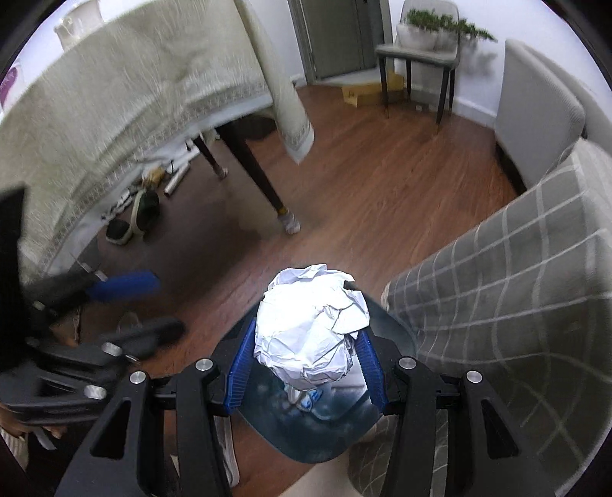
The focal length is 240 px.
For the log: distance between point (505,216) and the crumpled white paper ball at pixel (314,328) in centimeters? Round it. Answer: About 17 cm.
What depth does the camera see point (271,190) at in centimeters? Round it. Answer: About 62 cm.
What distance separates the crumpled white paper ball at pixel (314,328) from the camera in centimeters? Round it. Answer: About 10 cm.
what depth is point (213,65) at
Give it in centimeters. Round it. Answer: About 25 cm.
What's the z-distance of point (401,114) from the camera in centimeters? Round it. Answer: About 112 cm.
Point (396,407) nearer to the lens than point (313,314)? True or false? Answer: True.
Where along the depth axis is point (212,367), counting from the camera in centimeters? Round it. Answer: About 7 cm.
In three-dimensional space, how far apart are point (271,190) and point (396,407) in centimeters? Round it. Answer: About 62 cm.
